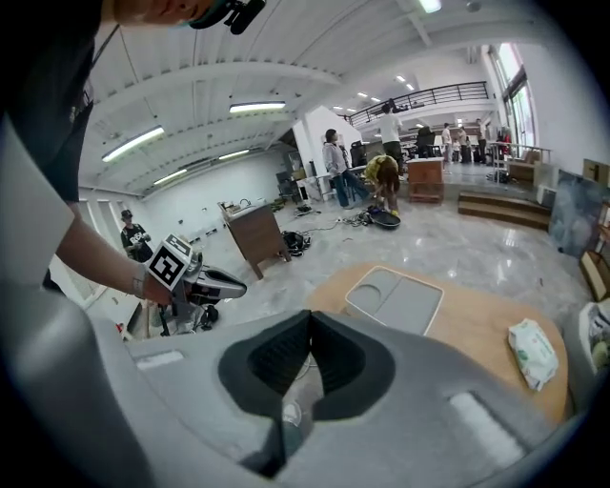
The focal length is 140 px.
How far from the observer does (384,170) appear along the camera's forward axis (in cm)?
167.1

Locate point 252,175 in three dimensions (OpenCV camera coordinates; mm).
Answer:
(-2330, -2590, 5511)

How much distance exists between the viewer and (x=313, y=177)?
4.308m

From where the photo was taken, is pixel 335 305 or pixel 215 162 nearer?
pixel 335 305

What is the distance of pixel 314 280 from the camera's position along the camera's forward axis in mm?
1388

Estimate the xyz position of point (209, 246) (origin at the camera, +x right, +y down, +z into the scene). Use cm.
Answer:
(-292.3, 24.7, 377.4)

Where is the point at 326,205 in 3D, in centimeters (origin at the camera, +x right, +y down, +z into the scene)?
(50.3, -89.8, 388.4)

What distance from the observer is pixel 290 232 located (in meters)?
2.320

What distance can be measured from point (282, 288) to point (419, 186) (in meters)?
2.946

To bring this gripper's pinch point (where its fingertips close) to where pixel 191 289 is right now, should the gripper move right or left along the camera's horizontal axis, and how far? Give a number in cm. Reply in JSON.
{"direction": "left", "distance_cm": 21.2}

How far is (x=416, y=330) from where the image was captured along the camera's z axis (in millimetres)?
281

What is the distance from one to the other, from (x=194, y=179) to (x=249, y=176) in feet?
7.036

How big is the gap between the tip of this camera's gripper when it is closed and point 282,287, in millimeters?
1421

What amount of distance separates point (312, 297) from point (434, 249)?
143.1cm

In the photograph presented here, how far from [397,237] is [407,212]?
911mm

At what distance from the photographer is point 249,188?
5581mm

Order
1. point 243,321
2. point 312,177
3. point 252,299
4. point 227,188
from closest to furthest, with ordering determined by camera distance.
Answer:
point 243,321 → point 252,299 → point 312,177 → point 227,188

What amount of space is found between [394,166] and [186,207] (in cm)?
636.0

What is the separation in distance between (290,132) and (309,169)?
172.7 cm

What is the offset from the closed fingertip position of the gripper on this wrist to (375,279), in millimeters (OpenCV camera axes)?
(246, 96, 372)

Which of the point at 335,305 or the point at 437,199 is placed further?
the point at 437,199

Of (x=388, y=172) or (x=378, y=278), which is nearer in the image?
(x=378, y=278)

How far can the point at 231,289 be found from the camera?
25.6 cm

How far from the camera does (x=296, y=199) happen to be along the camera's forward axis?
5.280m

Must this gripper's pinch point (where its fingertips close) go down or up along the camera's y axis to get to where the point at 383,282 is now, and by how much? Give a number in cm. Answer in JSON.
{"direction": "down", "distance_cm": 10.2}

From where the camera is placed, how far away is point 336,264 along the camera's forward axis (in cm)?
151.1

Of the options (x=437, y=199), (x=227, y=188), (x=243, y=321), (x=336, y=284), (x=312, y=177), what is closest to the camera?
(x=336, y=284)
